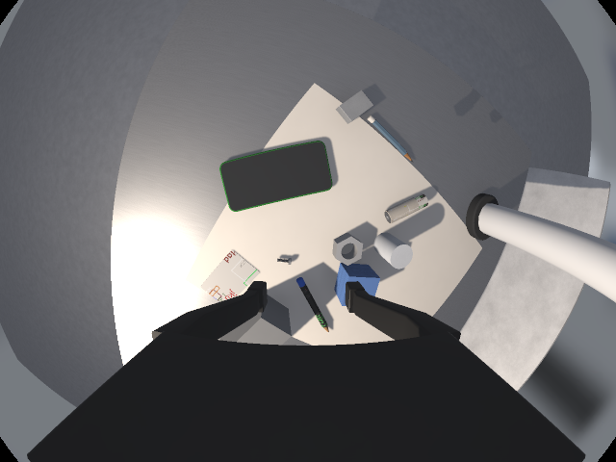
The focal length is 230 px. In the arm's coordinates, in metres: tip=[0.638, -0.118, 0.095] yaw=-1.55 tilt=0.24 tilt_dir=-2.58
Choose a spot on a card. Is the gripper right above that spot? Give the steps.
Card: pixel (229, 277)
Spot straight below the gripper: (289, 223)
Gap right in the image ≈ -0.093 m
Gap up in the image ≈ -0.079 m
Image right, in the arm's axes = (cos(yaw), sin(yaw)) = (cos(-1.55), sin(-1.55)) = (0.021, -1.000)
Image up, in the arm's axes = (-sin(yaw), cos(yaw)) = (1.000, 0.021)
Move = gap right * image right + gap up * image up = -0.093 * (0.021, -1.000) + (-0.079) * (1.000, 0.021) = (-0.081, 0.091) m
New position = tip + move = (0.638, -0.118) + (-0.081, 0.091) = (0.557, -0.027) m
Distance to move = sqrt((-0.081)^2 + 0.091^2) = 0.122 m
Lined up (within 0.02 m)? 0.122 >= 0.02, so no
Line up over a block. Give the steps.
Block: pixel (355, 274)
Spot straight below the gripper: (289, 223)
Gap right in the image ≈ 0.087 m
Gap up in the image ≈ -0.064 m
Image right, in the arm's axes = (cos(yaw), sin(yaw)) = (cos(-1.55), sin(-1.55)) = (0.021, -1.000)
Image up, in the arm's axes = (-sin(yaw), cos(yaw)) = (1.000, 0.021)
Move = gap right * image right + gap up * image up = 0.087 * (0.021, -1.000) + (-0.064) * (1.000, 0.021) = (-0.062, -0.088) m
New position = tip + move = (0.638, -0.118) + (-0.062, -0.088) = (0.576, -0.206) m
Distance to move = sqrt((-0.062)^2 + (-0.088)^2) = 0.108 m
Already lined up (within 0.02 m)? 0.108 >= 0.02, so no
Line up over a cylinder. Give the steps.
Cylinder: pixel (393, 250)
Spot straight below the gripper: (289, 223)
Gap right in the image ≈ 0.131 m
Gap up in the image ≈ -0.025 m
Image right, in the arm's axes = (cos(yaw), sin(yaw)) = (cos(-1.55), sin(-1.55)) = (0.021, -1.000)
Image up, in the arm's axes = (-sin(yaw), cos(yaw)) = (1.000, 0.021)
Move = gap right * image right + gap up * image up = 0.131 * (0.021, -1.000) + (-0.025) * (1.000, 0.021) = (-0.022, -0.132) m
New position = tip + move = (0.638, -0.118) + (-0.022, -0.132) = (0.616, -0.250) m
Distance to move = sqrt((-0.022)^2 + (-0.132)^2) = 0.134 m
Already lined up (within 0.02 m)? 0.134 >= 0.02, so no
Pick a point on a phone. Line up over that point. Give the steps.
Phone: pixel (276, 175)
Spot straight below the gripper: (289, 223)
Gap right in the image ≈ -0.016 m
Gap up in the image ≈ 0.067 m
Image right, in the arm's axes = (cos(yaw), sin(yaw)) = (cos(-1.55), sin(-1.55)) = (0.021, -1.000)
Image up, in the arm's axes = (-sin(yaw), cos(yaw)) = (1.000, 0.021)
Move = gap right * image right + gap up * image up = -0.016 * (0.021, -1.000) + 0.067 * (1.000, 0.021) = (0.067, 0.017) m
New position = tip + move = (0.638, -0.118) + (0.067, 0.017) = (0.705, -0.101) m
Distance to move = sqrt(0.067^2 + 0.017^2) = 0.069 m
Already lined up (within 0.02 m)? 0.069 >= 0.02, so no
